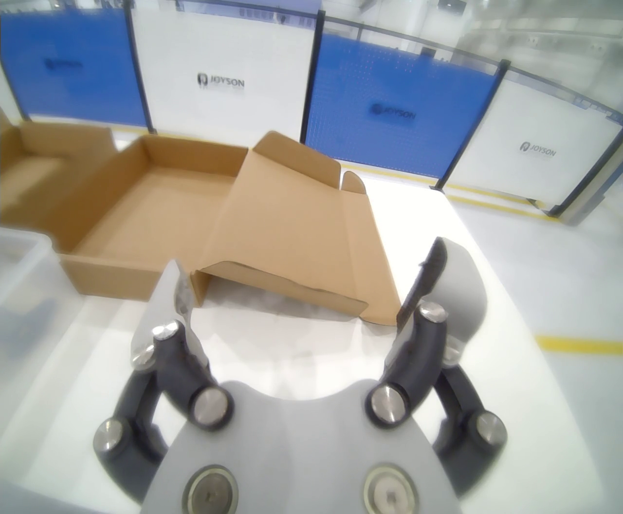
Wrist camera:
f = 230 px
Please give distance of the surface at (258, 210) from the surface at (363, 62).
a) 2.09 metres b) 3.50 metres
a
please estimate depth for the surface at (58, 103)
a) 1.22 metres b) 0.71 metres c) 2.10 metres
c
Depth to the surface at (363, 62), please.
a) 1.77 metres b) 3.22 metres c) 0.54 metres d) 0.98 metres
a
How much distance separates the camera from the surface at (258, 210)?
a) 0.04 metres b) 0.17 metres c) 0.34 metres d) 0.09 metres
c
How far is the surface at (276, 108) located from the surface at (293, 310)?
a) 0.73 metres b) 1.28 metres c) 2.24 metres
c
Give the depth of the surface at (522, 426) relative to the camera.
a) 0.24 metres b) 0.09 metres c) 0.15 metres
a
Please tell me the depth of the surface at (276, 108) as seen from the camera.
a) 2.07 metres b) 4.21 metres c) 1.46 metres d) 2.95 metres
a
